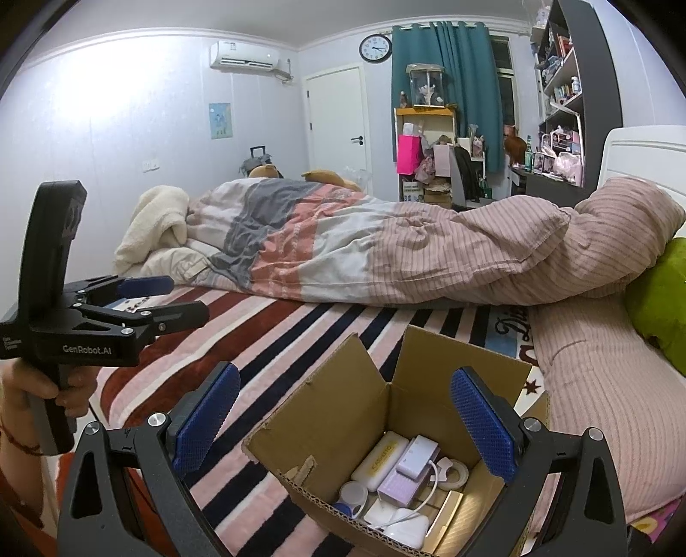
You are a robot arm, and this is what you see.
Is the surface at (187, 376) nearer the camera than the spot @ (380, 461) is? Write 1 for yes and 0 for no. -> 0
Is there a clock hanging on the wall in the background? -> Yes, a round clock hangs on the wall near the door.
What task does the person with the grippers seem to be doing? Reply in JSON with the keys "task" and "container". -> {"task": "picking up or sorting small items", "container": "open cardboard box"}
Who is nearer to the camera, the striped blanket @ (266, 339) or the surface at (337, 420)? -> the surface at (337, 420)
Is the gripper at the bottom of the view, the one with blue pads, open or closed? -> It is open.
